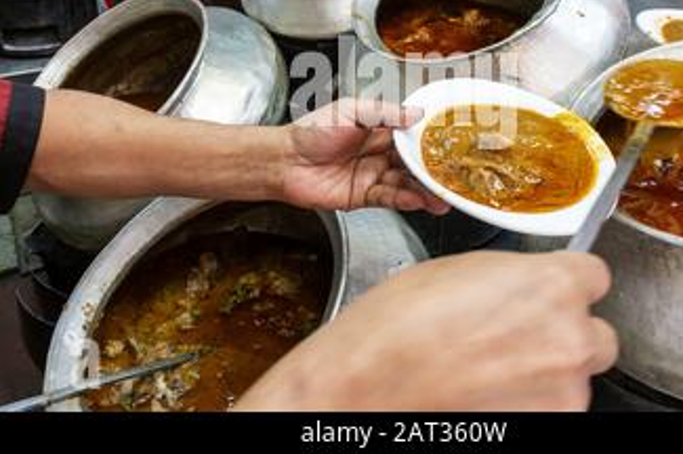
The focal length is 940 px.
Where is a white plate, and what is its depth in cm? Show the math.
Pixel: (509, 99)
Endpoints: (408, 99), (589, 209)
Span in the image = sqrt((589 - 408)**2 + (209 - 99)**2) = 212 px
Real span ~ 21.0 cm
Depth = focal length * real span / span in the image = 940 * 21.0 / 212 = 93.1 cm
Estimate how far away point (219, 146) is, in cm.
97.1
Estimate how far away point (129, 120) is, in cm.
96.1
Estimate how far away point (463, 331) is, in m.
0.641
